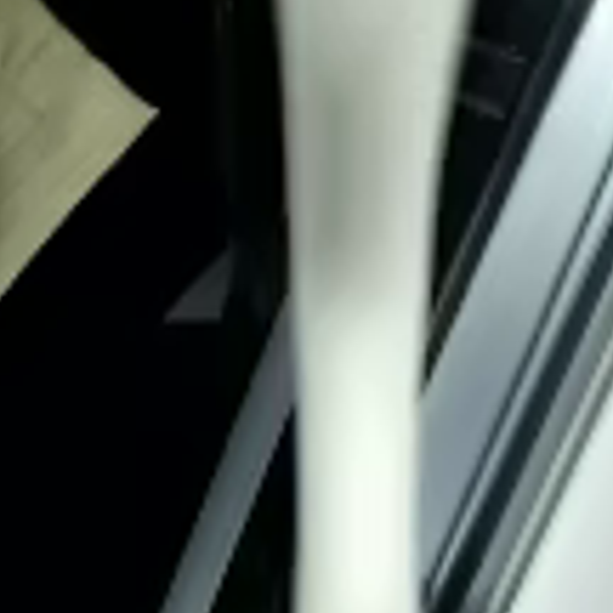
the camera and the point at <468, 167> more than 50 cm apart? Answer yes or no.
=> no
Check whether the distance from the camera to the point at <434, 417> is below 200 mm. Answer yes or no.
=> no
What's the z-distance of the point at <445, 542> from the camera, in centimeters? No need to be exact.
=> 35 cm
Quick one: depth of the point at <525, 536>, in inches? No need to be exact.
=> 14 in
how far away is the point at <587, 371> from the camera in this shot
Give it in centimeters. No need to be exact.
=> 34 cm
